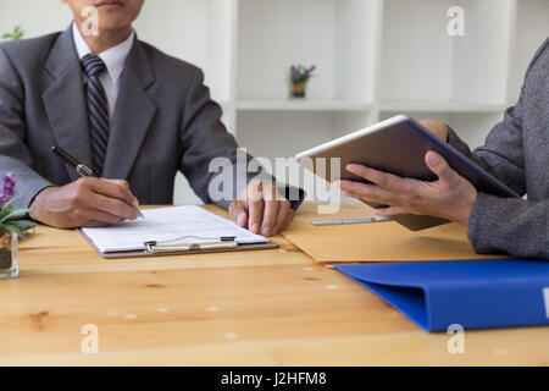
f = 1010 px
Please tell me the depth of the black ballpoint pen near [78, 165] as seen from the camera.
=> The camera is 129.9 cm from the black ballpoint pen near [78, 165].
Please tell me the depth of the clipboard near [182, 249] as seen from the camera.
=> The camera is 112.5 cm from the clipboard near [182, 249].
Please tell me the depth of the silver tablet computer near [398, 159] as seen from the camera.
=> The camera is 108.3 cm from the silver tablet computer near [398, 159].
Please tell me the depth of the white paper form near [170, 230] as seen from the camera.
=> The camera is 122.5 cm from the white paper form near [170, 230].
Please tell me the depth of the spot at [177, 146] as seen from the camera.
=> The camera is 171.2 cm from the spot at [177, 146].
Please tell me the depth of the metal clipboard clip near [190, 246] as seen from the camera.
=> The camera is 113.0 cm from the metal clipboard clip near [190, 246].
